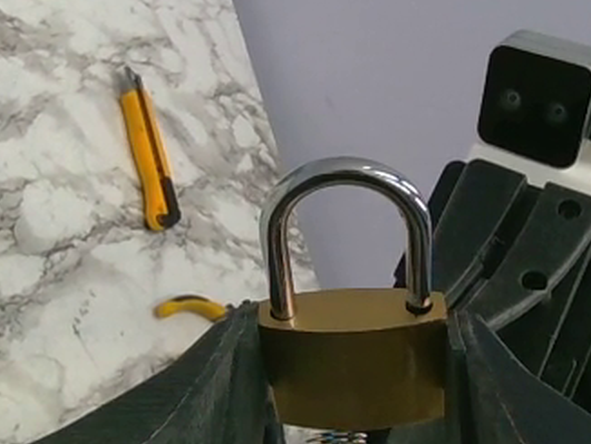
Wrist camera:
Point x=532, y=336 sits 0.221 meters from the camera.
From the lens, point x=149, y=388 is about 0.102 meters away.
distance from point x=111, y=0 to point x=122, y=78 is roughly 0.082 meters
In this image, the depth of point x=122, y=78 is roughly 0.643 meters.
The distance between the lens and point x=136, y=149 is 0.618 meters.
